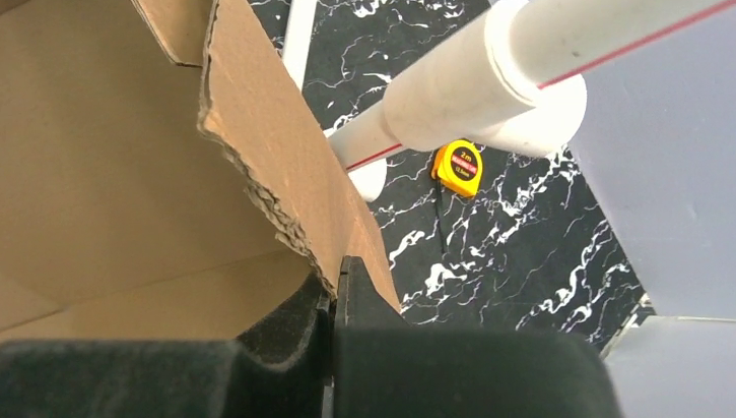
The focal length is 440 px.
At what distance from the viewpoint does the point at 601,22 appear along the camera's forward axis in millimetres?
102

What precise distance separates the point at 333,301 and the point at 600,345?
2.017 ft

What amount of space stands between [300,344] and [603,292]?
0.645m

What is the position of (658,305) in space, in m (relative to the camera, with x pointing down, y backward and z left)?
(0.144, -0.656, -0.433)

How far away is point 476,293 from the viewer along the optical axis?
516 millimetres

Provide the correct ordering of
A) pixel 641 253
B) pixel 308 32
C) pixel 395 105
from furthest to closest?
1. pixel 641 253
2. pixel 308 32
3. pixel 395 105

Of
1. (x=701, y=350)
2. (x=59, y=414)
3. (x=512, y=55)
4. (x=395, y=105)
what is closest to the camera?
(x=59, y=414)

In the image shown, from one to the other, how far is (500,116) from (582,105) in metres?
0.041

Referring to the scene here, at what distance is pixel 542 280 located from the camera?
565 millimetres

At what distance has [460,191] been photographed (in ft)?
1.671

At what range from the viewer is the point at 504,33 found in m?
0.125

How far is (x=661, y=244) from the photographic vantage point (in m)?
0.602

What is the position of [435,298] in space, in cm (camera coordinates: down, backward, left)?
(9.9, -48.9, -7.4)

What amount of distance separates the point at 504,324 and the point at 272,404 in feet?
1.714

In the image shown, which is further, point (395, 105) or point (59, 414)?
point (395, 105)

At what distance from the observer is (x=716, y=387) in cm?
50.7

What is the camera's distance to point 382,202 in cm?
47.5

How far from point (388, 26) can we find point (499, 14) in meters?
0.415

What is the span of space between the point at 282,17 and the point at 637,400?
615mm

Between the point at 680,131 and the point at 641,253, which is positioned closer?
the point at 680,131

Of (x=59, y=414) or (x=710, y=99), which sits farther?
(x=710, y=99)

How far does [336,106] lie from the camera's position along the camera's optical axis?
0.468 m

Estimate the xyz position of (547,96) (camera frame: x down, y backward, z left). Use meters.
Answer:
(-0.034, -0.132, -0.054)
